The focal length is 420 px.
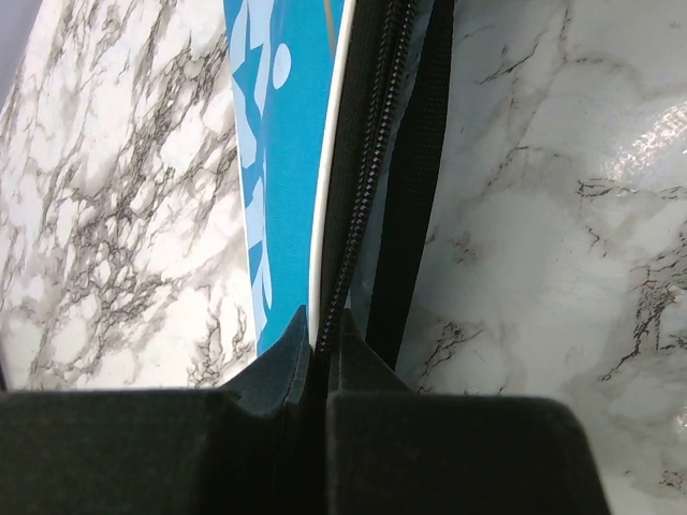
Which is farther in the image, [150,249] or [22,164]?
[22,164]

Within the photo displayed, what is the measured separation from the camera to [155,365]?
1.146 ft

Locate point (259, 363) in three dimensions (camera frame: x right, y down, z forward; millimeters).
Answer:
(-19, 22, 94)

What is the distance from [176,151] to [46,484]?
348 millimetres

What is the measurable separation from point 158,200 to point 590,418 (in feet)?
1.107

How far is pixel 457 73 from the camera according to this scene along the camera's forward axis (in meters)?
0.211

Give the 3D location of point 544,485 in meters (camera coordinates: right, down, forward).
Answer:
(0.014, 0.016, 0.029)

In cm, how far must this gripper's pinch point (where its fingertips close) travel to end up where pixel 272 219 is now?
4.6

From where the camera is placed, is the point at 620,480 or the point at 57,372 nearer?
the point at 620,480

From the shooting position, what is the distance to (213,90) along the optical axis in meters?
0.316

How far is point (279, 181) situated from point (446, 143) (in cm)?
9.8

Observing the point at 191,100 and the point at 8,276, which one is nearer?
the point at 191,100

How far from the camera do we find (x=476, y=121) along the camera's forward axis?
20.5cm

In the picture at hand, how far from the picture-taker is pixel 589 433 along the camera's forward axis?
176mm

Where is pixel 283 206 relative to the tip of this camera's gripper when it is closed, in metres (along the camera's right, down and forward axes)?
(-0.017, -0.040, 0.008)

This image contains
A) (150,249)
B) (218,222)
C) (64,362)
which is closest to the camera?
(218,222)

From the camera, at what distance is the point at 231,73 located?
11.50 inches

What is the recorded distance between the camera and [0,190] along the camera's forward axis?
55.2 cm

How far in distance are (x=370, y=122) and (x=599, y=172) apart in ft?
0.420

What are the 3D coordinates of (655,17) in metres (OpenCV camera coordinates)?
(0.123, -0.098, 0.166)

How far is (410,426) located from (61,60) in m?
0.586

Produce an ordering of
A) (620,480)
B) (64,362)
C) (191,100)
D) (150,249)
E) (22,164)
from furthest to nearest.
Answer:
(22,164)
(64,362)
(150,249)
(191,100)
(620,480)

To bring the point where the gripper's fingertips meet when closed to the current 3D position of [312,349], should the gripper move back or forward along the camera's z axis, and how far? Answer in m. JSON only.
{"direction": "back", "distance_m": 0.045}

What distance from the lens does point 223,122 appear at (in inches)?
12.14

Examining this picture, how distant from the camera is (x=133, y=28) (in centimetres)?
38.1

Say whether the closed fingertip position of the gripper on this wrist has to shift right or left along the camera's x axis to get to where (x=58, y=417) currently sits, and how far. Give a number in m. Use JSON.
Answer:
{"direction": "left", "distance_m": 0.016}

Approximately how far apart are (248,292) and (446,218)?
0.147 meters
